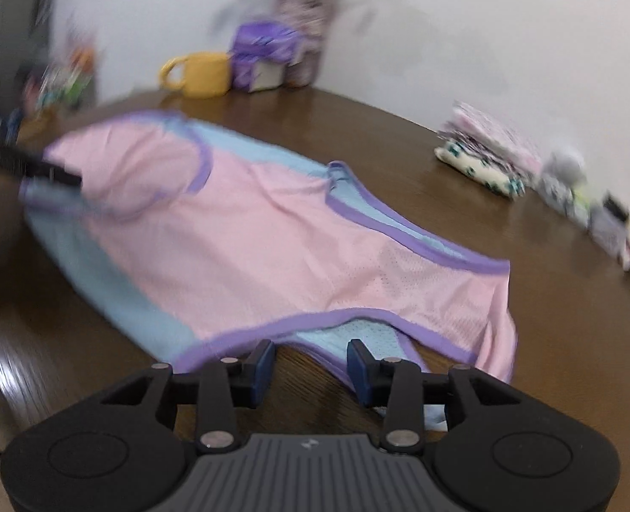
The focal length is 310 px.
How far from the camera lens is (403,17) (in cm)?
56.1

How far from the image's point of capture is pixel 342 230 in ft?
0.848

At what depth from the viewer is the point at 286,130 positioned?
45.0cm

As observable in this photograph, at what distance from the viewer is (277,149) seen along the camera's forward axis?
376 millimetres

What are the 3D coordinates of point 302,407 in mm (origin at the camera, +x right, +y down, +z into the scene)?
(-7, 82, 159)

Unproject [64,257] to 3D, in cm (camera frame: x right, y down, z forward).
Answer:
(-19.8, -0.1, 19.5)

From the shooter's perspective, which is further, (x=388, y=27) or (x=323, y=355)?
(x=388, y=27)

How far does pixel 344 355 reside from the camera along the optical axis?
0.181 m

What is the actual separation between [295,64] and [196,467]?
0.710 meters

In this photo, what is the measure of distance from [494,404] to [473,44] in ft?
2.422

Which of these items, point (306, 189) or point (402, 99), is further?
point (402, 99)

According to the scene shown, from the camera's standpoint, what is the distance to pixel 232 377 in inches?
3.42

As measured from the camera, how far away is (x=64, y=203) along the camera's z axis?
239 mm

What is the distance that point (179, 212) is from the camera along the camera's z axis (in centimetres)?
24.9

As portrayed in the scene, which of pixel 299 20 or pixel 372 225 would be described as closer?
pixel 372 225

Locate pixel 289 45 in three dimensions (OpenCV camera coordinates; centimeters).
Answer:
(-5.0, -42.2, 53.4)

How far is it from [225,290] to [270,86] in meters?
0.588

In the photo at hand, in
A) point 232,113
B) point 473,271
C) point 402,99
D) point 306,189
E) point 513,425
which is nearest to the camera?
point 513,425

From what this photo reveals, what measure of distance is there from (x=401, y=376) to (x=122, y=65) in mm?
1720

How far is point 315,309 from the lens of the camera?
19.9cm

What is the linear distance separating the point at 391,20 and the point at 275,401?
0.785 m

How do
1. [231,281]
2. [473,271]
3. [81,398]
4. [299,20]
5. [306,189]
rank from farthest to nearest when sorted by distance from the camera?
[299,20]
[306,189]
[473,271]
[231,281]
[81,398]

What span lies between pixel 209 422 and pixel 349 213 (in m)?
0.242
